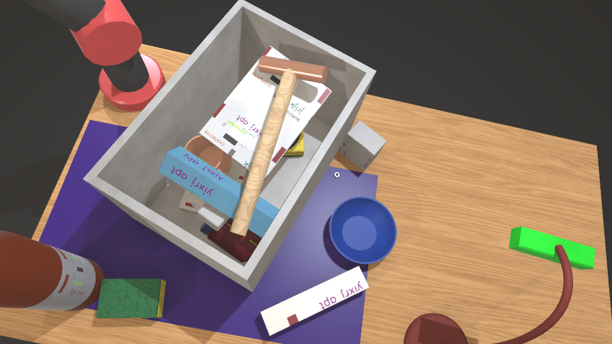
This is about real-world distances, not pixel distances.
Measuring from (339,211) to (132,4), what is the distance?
1.432 meters

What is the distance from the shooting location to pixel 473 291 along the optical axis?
746mm

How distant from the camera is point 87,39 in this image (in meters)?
0.605

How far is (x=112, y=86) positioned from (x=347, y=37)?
115.1 centimetres

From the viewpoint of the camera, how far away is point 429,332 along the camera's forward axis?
0.696 metres

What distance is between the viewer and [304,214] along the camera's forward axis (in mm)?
768

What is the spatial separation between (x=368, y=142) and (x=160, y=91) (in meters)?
0.373

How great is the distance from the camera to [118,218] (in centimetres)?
73.2

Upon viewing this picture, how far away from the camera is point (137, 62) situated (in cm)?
73.8

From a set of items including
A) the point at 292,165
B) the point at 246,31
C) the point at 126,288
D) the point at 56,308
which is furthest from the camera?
the point at 292,165

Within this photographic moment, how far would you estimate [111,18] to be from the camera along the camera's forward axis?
0.607 metres

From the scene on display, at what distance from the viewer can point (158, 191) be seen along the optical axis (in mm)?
737

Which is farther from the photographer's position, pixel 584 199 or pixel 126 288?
pixel 584 199

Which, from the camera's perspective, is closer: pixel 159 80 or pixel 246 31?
pixel 246 31

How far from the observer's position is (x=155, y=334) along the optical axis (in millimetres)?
670

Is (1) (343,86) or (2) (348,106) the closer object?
(2) (348,106)

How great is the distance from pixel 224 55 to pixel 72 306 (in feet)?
1.574

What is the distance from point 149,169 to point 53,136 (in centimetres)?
100.4

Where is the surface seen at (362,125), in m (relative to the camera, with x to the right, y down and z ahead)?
(0.107, -0.088, 0.752)

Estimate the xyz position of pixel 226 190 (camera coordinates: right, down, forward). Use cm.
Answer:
(-12.4, 2.9, 61.5)

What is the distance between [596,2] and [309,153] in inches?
77.15

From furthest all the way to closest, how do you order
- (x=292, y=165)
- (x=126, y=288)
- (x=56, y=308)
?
(x=292, y=165) > (x=126, y=288) > (x=56, y=308)

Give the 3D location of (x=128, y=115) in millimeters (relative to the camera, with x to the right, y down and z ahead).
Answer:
(-364, -115, 807)
